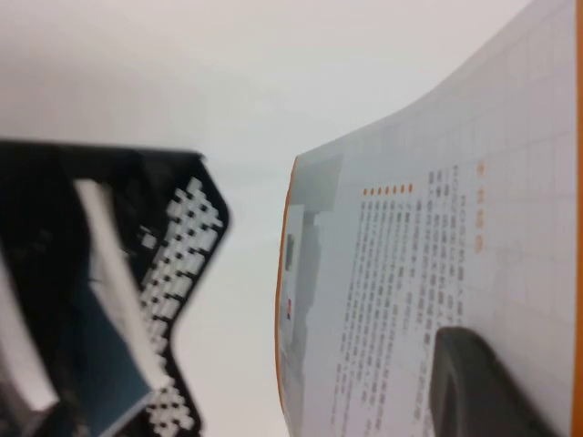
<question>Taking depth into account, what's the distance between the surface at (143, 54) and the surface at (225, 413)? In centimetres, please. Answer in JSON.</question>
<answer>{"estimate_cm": 54.4}</answer>
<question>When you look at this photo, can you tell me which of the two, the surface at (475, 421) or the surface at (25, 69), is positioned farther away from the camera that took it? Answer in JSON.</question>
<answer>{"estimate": "surface at (25, 69)"}</answer>
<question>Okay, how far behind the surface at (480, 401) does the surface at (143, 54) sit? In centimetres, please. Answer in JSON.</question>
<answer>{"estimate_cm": 38.8}</answer>
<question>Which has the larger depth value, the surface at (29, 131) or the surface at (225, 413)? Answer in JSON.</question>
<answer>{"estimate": "surface at (225, 413)"}</answer>
